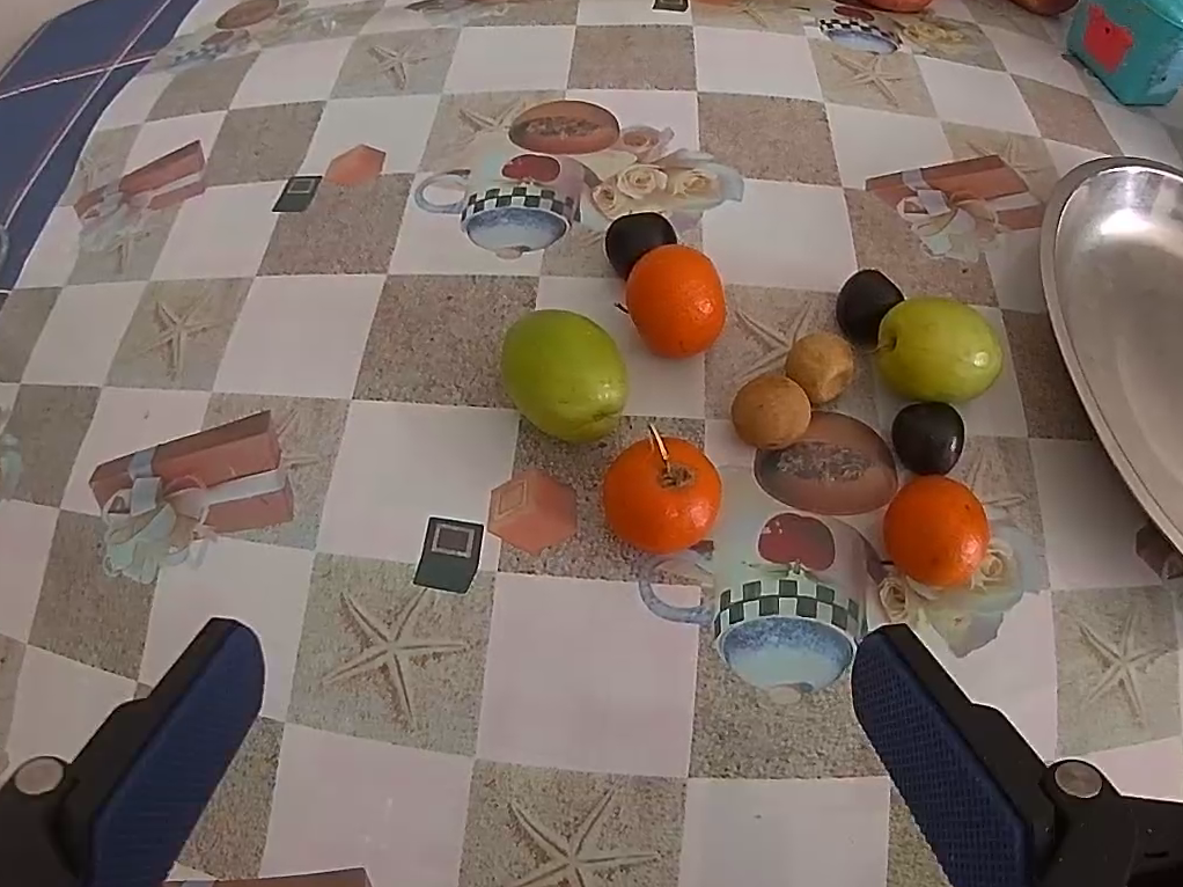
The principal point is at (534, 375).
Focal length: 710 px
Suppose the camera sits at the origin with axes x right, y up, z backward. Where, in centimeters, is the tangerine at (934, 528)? [11.9, -3.5, -19.6]
